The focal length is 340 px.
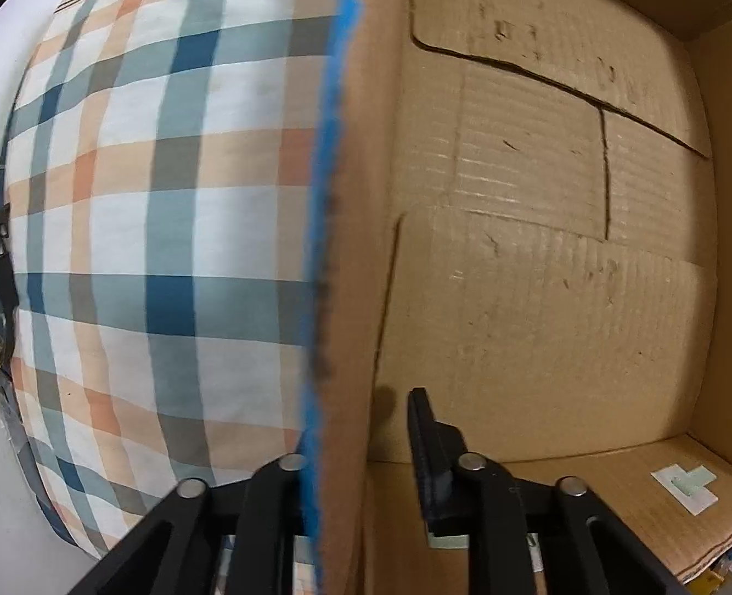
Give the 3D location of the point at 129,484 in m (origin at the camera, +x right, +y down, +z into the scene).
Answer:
(-0.172, 0.131, 0.169)

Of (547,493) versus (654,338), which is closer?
(547,493)

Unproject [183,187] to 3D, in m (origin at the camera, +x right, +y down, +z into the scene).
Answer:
(-0.094, -0.057, 0.149)

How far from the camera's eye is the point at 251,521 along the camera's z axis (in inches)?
2.16

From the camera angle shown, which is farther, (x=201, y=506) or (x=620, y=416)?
(x=620, y=416)

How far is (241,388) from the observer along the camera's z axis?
0.520 ft

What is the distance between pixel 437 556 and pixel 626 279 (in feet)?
0.544

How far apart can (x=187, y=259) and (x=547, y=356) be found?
0.186 metres

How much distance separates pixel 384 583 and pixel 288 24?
0.256m

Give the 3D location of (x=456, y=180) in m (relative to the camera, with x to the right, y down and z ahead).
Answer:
(0.041, -0.054, 0.144)

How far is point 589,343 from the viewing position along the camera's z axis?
0.486 feet

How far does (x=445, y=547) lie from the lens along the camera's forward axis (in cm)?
9.7

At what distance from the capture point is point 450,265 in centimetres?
14.7

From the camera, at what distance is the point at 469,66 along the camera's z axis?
13.7 cm

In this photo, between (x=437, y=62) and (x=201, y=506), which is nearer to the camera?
(x=201, y=506)

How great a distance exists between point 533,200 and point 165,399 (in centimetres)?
22.1

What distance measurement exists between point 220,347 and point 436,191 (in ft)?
0.418

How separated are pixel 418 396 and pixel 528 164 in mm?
121

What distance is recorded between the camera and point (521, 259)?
0.146 meters

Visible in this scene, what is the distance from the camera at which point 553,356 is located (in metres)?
0.149

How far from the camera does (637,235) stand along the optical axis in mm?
144
